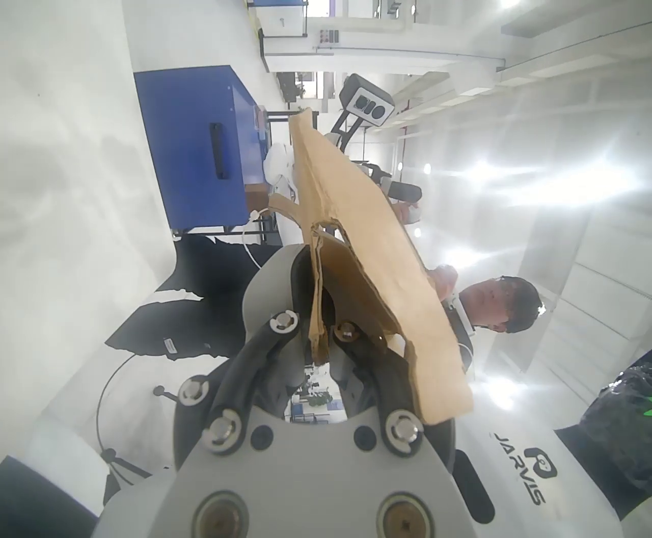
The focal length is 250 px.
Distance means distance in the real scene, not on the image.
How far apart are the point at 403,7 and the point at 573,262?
5437mm

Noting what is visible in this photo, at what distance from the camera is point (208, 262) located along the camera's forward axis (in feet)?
2.661

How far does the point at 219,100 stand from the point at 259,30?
629.6 centimetres

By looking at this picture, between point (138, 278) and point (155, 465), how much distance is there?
65.33 inches

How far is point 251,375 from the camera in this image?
0.242ft

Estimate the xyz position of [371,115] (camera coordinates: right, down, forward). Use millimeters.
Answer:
(69, -196, 306)

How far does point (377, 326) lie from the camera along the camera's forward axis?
0.096 metres

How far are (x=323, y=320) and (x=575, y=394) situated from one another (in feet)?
16.741

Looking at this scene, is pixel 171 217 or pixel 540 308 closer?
pixel 171 217

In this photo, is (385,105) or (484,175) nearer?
(385,105)

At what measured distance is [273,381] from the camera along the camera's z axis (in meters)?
0.081

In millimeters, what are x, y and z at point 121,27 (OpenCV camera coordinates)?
(-354, -438, 390)

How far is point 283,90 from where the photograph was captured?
20.846 ft

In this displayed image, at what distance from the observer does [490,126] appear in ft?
15.117

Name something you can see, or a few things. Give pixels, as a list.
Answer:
- carton (356, 203)

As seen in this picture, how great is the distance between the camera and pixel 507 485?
21.5 cm

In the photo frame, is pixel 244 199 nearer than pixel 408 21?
Yes

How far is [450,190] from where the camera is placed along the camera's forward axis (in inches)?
227.90
